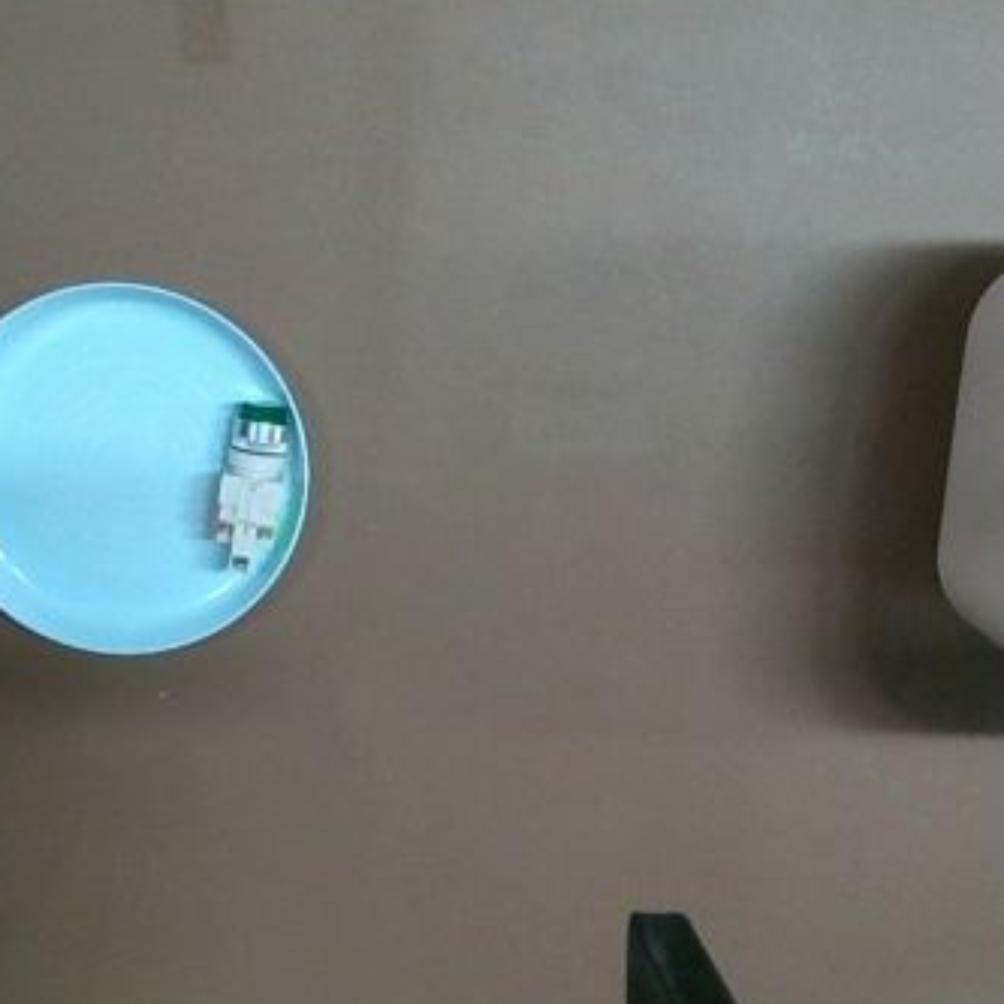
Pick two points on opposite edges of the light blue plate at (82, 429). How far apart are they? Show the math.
Physical span ≈ 18.3 cm
Edge pixels: (119, 284), (119, 652)
Span in pixels = 652 - 284 = 368 px
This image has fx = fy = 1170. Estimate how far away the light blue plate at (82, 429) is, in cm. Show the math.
Distance from the camera = focal length · physical span / span in pixels = 1170 · 18.3 / 368 = 58.2 cm
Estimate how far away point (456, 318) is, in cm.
57.7
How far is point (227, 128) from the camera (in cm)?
55.6
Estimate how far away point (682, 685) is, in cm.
61.7
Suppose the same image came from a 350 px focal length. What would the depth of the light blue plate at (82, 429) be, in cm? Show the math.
Distance from the camera = focal length · physical span / span in pixels = 350 · 18.3 / 368 = 17.4 cm
